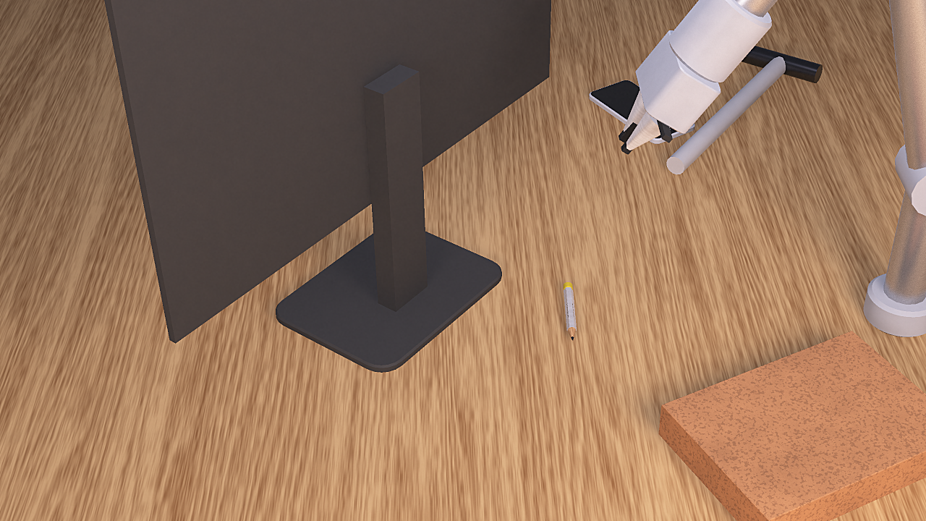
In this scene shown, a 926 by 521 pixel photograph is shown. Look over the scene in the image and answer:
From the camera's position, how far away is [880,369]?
1.33 m

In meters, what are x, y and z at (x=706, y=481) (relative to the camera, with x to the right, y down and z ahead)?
(0.227, 0.206, 1.254)

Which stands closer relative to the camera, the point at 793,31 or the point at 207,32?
the point at 207,32

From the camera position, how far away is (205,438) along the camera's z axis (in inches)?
51.96

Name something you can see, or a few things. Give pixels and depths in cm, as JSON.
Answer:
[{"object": "pencil", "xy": [569, 309], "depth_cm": 145.5}]

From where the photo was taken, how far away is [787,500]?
119.0 cm

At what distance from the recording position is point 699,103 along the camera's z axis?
4.073ft

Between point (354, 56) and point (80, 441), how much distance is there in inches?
18.20

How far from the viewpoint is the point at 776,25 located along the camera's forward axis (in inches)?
78.36

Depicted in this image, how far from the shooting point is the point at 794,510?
46.58 inches

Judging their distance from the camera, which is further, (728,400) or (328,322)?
(328,322)

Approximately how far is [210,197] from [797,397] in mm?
586

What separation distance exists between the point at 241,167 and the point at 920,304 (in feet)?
2.37

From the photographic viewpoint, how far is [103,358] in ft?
4.65

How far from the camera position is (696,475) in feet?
4.16

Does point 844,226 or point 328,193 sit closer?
point 328,193

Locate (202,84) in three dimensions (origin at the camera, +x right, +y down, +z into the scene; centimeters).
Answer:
(-21.8, -14.7, 112.5)

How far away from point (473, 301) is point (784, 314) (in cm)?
33.8
